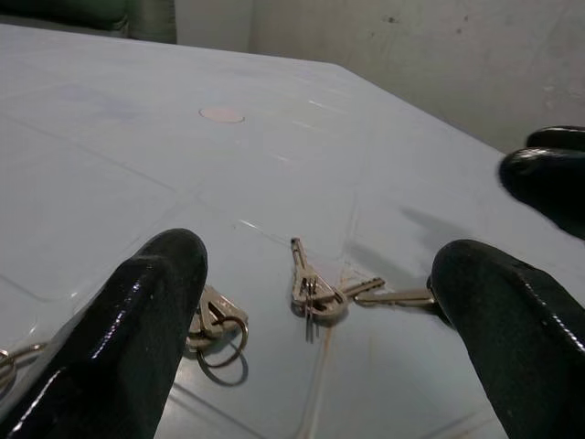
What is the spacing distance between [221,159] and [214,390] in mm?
216

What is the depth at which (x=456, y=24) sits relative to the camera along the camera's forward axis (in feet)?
2.581

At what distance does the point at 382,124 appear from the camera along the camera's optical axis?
0.529 meters

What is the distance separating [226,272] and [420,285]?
0.117 m

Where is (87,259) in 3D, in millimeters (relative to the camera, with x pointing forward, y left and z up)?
(188, 107, -21)

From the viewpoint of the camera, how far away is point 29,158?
0.854 ft

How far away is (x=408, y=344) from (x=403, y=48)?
0.853 meters

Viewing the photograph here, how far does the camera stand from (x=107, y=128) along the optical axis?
330 mm

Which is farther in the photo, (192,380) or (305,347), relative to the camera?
(305,347)

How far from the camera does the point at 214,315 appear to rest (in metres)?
0.171

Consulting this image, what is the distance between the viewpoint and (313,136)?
42.4 cm

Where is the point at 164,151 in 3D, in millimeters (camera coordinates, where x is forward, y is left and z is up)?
(313, 112, 56)

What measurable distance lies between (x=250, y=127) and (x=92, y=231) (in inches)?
9.24

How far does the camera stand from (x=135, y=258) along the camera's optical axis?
78 mm

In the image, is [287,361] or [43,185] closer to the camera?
[287,361]

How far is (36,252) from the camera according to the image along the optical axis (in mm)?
184

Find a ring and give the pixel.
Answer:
(313, 290)

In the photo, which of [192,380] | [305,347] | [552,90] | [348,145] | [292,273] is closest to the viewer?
[192,380]
